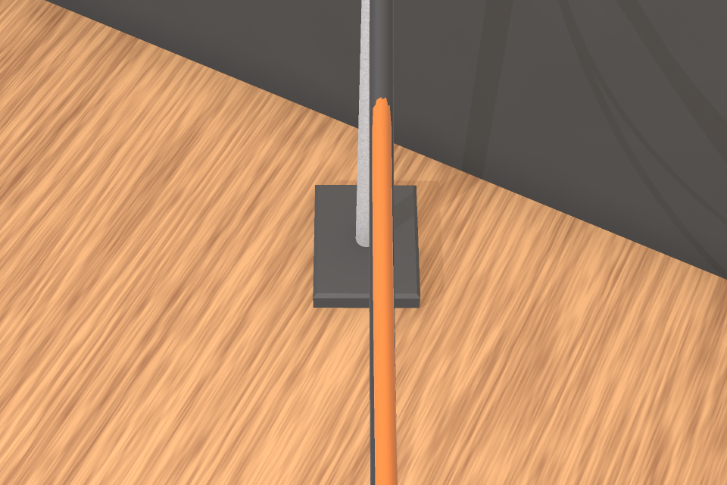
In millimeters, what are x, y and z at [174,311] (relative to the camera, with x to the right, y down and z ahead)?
(-109, 40, 683)

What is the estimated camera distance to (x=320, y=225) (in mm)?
700

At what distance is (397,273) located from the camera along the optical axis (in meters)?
0.683

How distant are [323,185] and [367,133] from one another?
118 millimetres

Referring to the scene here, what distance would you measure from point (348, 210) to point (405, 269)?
52 mm

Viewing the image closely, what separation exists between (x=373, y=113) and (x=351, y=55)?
10.66 inches

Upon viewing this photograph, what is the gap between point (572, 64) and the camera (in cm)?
62.4

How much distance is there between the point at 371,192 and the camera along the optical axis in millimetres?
436

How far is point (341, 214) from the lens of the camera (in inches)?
27.72

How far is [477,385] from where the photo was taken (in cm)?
66.2

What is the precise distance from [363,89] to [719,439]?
27.5cm

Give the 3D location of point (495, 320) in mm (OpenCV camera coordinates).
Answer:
(76, 45, 684)

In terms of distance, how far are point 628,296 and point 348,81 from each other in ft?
0.692

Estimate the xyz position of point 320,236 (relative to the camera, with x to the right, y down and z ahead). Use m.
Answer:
(-0.025, -0.004, 0.696)

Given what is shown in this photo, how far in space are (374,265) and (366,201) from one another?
9.34 inches

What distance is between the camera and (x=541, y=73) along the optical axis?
640 millimetres

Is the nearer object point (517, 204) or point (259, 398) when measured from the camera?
point (259, 398)

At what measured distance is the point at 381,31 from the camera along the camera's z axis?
0.445 meters

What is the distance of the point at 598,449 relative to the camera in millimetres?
642

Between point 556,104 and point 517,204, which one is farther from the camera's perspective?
point 517,204

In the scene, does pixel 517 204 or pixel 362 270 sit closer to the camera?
pixel 362 270
